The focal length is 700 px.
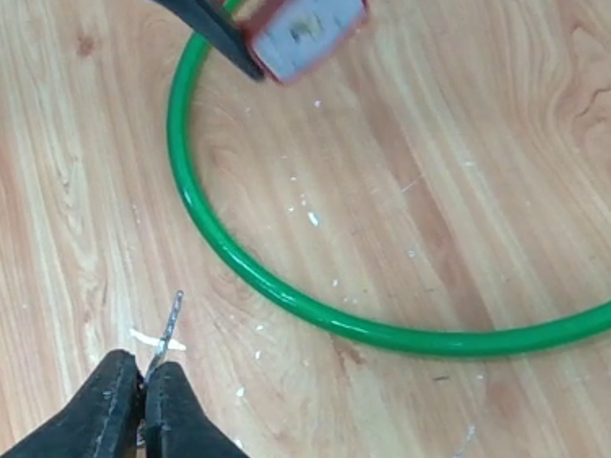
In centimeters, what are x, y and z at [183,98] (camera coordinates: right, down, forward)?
(-7.3, -7.7, 41.6)

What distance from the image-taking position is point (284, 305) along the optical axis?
0.361m

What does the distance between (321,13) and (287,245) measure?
193 mm

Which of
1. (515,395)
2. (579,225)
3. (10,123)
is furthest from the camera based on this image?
(10,123)

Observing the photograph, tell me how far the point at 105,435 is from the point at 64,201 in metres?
0.341

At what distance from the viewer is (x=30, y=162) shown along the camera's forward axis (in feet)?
1.395

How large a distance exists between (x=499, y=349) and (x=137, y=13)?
30.2 centimetres

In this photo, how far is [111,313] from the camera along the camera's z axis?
0.379 metres

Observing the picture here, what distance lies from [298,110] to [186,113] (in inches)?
2.58

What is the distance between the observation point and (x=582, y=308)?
1.156 ft

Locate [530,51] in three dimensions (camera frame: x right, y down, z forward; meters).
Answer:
(0.116, -0.093, 0.407)

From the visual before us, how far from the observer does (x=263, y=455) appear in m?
0.341

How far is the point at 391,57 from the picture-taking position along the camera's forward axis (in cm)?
41.8

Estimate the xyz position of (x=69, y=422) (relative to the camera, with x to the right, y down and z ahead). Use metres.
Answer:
(-0.035, 0.029, 0.099)

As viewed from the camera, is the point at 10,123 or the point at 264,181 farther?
the point at 10,123

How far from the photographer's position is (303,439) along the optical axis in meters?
0.342

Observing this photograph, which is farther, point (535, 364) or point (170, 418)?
point (535, 364)

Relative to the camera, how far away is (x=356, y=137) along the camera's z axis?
1.316 ft

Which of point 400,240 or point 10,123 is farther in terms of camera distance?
point 10,123

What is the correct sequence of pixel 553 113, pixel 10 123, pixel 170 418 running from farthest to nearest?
1. pixel 10 123
2. pixel 553 113
3. pixel 170 418

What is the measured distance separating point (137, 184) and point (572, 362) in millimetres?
245

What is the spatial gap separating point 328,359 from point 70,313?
148 millimetres

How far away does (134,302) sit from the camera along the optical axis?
0.380m
